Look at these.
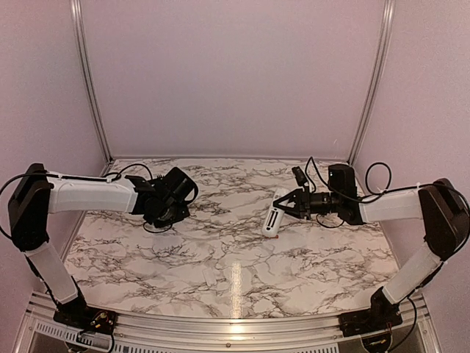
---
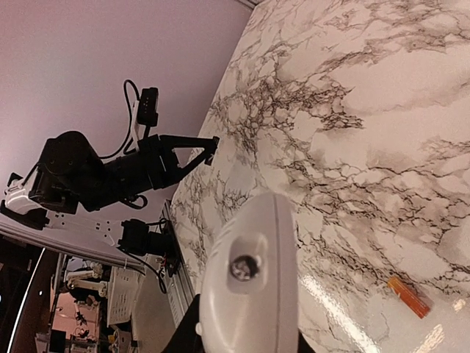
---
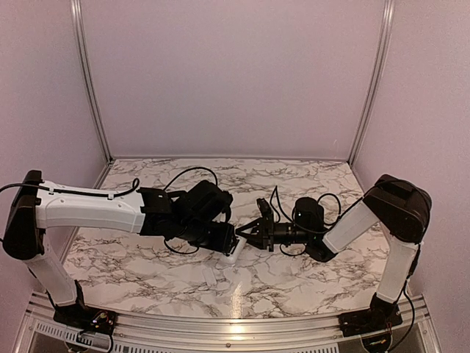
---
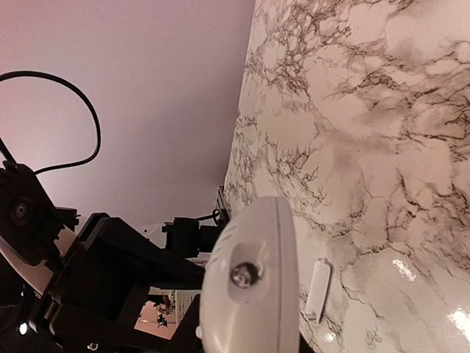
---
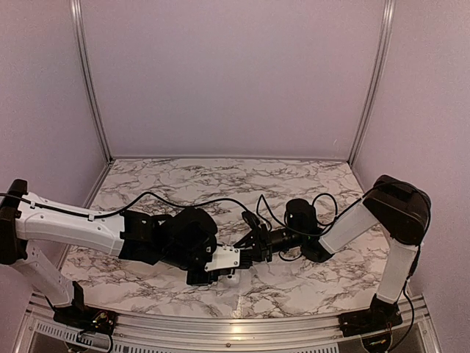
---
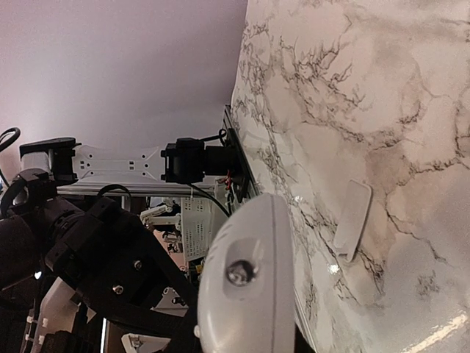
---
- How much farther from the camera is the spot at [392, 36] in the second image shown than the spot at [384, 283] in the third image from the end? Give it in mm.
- 82 mm
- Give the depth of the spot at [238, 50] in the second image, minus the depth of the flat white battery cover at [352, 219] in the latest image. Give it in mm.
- 489 mm
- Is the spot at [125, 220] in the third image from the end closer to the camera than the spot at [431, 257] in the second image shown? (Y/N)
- N
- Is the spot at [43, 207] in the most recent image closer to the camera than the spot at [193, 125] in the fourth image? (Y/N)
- Y
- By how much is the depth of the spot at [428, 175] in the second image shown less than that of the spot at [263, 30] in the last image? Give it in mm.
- 208 mm
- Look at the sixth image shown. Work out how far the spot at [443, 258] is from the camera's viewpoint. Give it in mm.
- 91 mm
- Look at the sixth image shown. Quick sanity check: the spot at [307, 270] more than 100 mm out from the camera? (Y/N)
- Y
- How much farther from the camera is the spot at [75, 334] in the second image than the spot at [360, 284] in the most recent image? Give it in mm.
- 2434 mm
